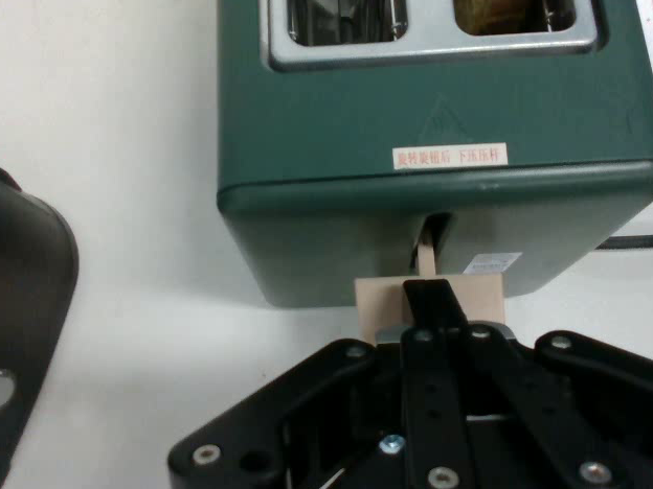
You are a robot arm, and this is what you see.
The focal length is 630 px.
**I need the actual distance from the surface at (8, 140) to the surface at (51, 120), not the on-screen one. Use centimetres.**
2.5 centimetres

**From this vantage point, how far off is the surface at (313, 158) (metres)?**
0.169 metres

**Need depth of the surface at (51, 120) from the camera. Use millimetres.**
352 millimetres

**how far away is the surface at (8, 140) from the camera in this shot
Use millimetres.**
349 millimetres

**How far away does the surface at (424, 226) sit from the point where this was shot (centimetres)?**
19.1 centimetres

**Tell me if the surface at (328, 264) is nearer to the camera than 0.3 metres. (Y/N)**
Y

